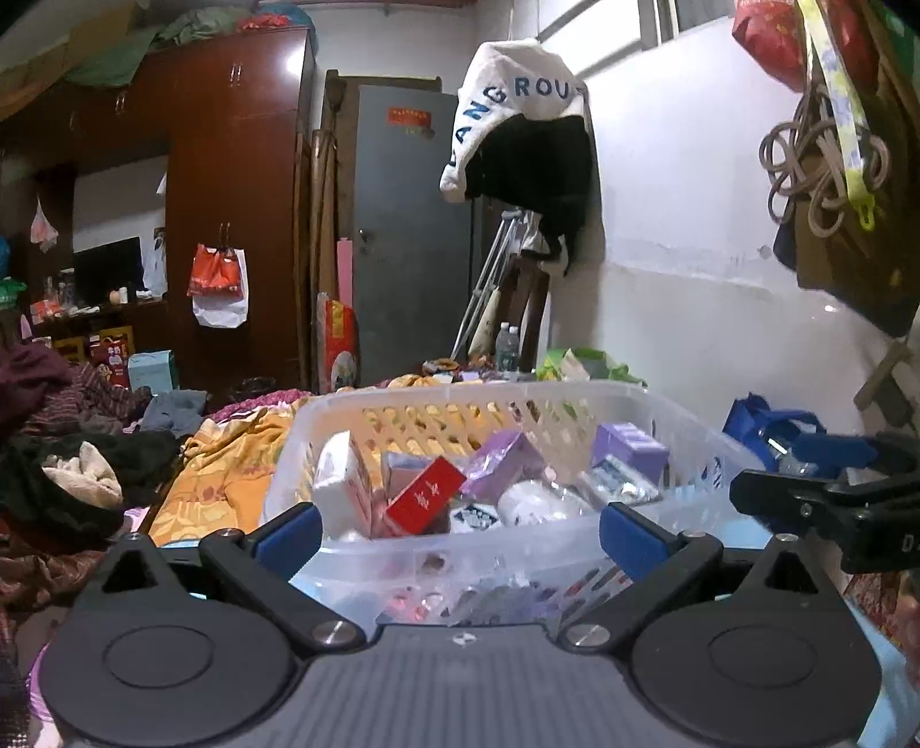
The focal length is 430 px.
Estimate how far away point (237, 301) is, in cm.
203.0
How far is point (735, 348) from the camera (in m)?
0.769
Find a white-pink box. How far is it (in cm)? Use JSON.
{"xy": [342, 483], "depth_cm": 24.5}
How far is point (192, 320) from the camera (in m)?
2.045
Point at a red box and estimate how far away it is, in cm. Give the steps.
Pixel: (425, 495)
Endpoints: (410, 481), (442, 514)
Size in the image = √((442 - 410)² + (514 - 481)²) = 46 px
True size ≈ 2.7 cm
Depth = focal length · true size / size in the image = 430 · 2.7 / 46 = 25.2 cm
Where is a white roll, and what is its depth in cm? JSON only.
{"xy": [532, 500], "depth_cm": 26.7}
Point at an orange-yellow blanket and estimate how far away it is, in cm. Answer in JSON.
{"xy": [230, 472], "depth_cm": 91.0}
